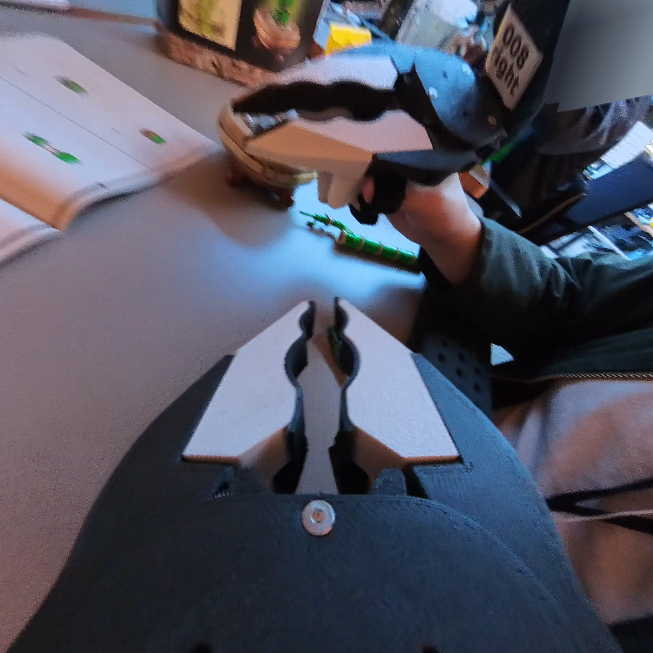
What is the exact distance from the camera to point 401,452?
6.5 cm

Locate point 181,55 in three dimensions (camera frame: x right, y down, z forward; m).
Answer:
(-0.184, -0.344, 0.348)

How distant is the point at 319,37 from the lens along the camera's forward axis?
26.38 inches

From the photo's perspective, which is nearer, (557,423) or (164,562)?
(164,562)

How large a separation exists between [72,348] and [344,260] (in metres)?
0.235

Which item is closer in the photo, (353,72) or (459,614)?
(459,614)

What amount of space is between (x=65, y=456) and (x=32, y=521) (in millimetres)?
24

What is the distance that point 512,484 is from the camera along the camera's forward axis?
58 millimetres

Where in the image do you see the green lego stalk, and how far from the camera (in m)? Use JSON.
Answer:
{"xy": [374, 247], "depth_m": 0.318}

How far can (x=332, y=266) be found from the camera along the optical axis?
0.939 ft

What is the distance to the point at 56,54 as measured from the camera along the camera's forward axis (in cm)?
25.6

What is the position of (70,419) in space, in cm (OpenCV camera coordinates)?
(-12.4, 4.5, 13.3)

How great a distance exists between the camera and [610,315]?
269 millimetres

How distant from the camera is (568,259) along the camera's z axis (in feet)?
1.063

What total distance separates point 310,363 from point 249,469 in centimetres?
15.2

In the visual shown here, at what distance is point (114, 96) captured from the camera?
0.869 feet

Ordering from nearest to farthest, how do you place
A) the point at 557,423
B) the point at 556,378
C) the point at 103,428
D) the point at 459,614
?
the point at 459,614, the point at 103,428, the point at 557,423, the point at 556,378

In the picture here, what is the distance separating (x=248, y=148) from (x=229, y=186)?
0.158 meters
